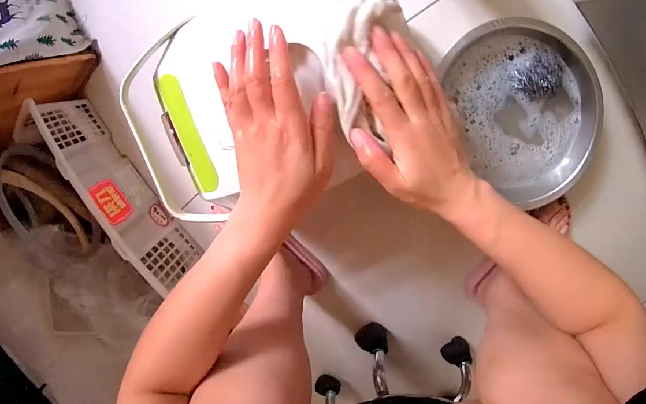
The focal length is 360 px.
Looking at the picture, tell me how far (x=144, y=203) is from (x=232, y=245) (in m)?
0.407

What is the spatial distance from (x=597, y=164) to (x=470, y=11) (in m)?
0.322

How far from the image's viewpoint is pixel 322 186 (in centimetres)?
29.8

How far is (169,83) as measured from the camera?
0.346 m

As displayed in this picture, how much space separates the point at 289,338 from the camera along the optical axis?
384mm

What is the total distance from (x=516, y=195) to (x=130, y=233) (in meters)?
0.621

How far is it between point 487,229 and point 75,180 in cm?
56.9

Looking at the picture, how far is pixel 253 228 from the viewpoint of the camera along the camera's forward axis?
0.947 feet

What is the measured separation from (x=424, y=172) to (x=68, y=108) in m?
0.611

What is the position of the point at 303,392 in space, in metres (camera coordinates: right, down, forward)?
(-0.023, 0.192, 0.322)

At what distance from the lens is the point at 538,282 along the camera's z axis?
27.7 cm

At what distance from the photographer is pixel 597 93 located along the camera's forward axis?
1.225 ft

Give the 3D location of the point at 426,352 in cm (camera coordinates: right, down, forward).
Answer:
(21.7, 33.1, 70.0)

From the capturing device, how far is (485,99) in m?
0.442

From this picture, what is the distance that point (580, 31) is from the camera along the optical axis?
0.384 m

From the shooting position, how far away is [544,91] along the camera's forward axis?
408 millimetres

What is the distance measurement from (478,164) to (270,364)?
38.7cm

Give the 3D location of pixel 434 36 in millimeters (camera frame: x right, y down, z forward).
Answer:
(155, -233, 444)
